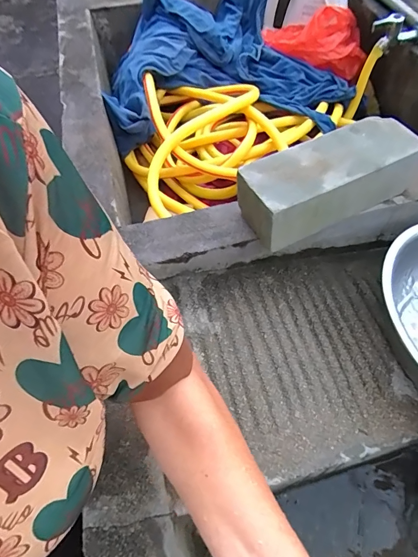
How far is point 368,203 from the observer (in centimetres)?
51.7

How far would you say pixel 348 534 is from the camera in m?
0.45

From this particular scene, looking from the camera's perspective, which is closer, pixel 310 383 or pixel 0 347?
pixel 0 347

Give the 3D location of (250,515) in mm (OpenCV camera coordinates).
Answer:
(30, 168, 248)

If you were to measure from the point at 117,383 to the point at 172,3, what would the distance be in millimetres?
1015

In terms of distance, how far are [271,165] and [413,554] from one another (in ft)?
1.79

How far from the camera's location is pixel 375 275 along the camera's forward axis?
56.1 centimetres

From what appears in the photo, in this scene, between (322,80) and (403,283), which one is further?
(322,80)

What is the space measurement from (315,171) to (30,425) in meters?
0.42

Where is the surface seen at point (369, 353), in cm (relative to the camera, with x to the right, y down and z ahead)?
(22.6, 10.6, 48.3)

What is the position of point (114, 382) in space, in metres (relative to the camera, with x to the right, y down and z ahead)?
(-0.063, 0.072, 0.256)

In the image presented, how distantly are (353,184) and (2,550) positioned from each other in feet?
1.58

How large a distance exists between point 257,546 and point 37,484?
0.485 ft

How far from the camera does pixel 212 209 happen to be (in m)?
0.56

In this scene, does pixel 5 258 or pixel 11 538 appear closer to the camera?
pixel 5 258

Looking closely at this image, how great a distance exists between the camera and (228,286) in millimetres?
543

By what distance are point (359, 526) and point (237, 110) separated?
809 millimetres

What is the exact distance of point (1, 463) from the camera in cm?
19.6

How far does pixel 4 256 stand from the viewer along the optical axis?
15.0cm

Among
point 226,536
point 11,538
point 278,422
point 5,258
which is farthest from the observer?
point 278,422

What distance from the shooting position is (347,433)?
1.358ft

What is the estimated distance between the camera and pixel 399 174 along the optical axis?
19.58 inches

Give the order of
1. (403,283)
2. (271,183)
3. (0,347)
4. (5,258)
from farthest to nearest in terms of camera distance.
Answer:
1. (403,283)
2. (271,183)
3. (0,347)
4. (5,258)
